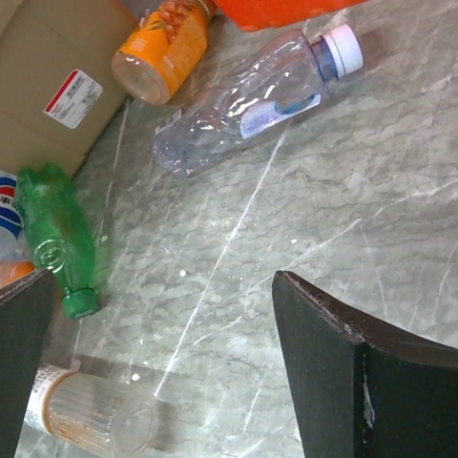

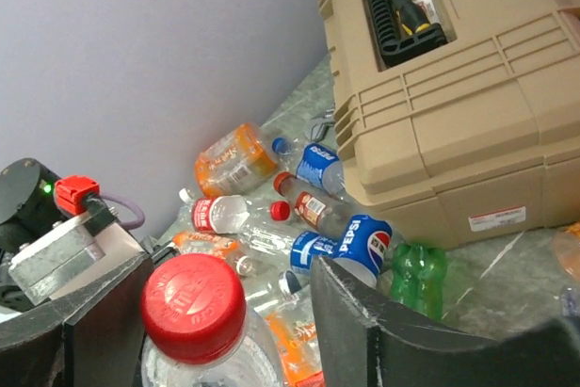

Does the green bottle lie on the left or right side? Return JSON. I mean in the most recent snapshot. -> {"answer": "right"}
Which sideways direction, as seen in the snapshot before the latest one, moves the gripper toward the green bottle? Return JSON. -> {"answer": "left"}
